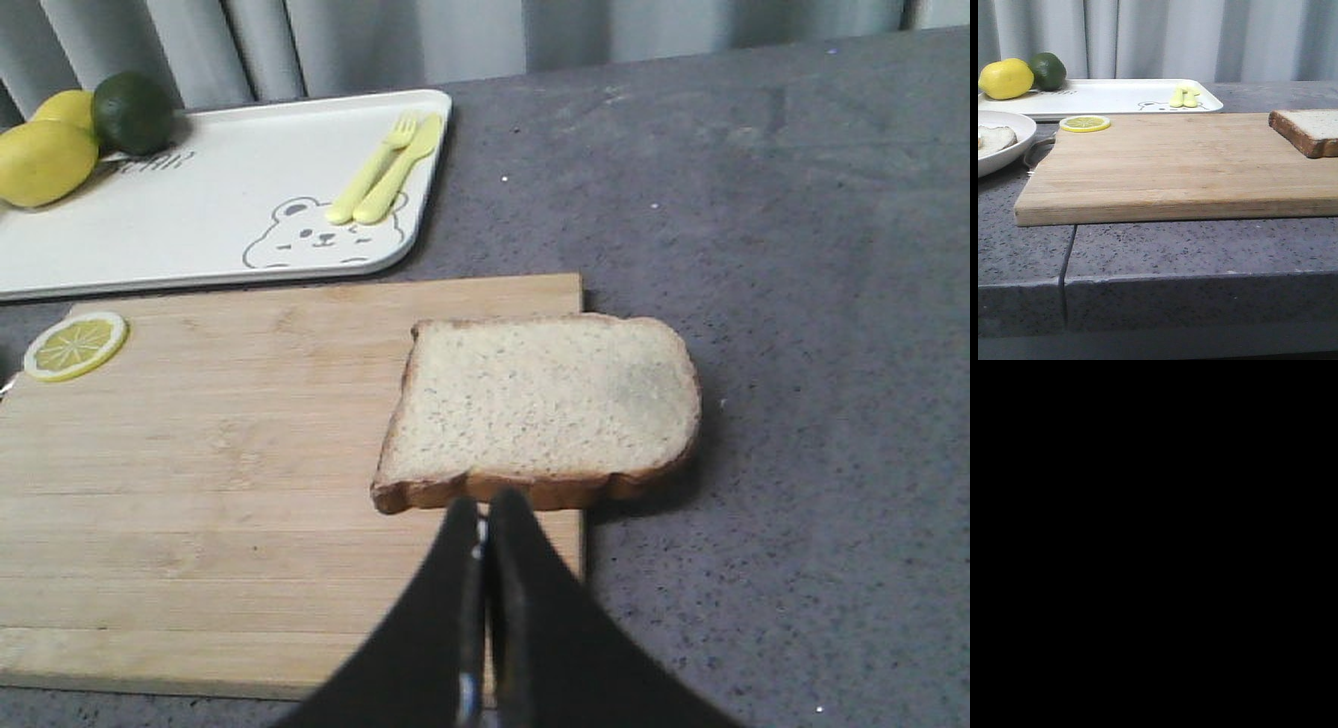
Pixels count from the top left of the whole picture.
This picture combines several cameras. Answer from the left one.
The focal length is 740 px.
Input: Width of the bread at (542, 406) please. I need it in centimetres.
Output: 13.6 cm.
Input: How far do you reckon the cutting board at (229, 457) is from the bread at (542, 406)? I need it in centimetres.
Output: 15.4 cm.
